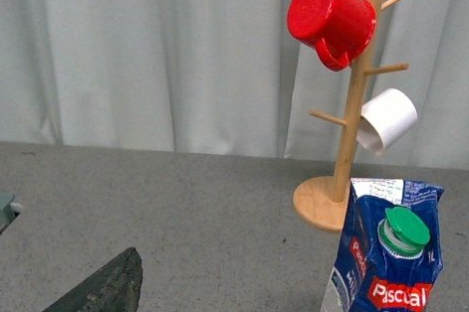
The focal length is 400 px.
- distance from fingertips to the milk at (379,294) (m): 0.164
